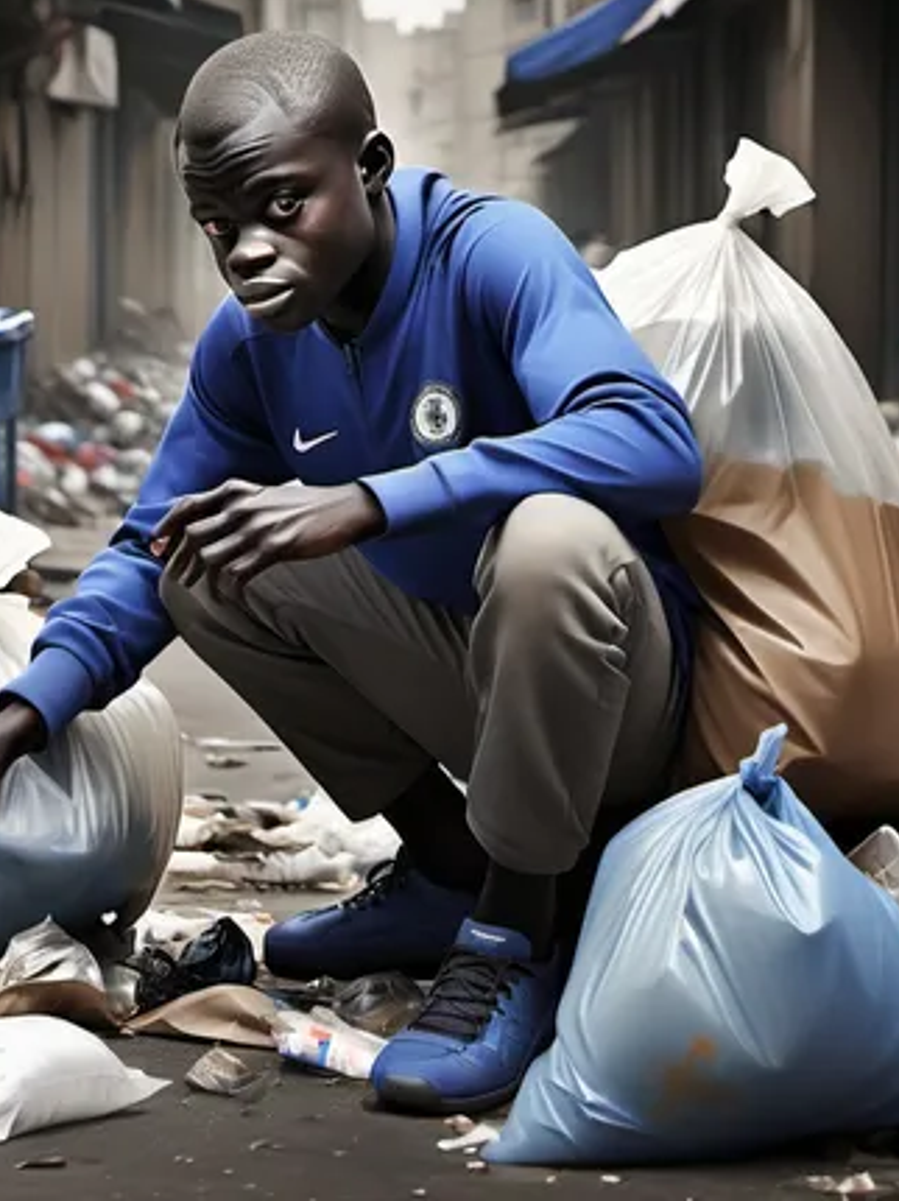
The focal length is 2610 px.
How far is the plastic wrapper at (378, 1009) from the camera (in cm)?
343.0
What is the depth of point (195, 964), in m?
3.514
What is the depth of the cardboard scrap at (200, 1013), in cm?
333.2
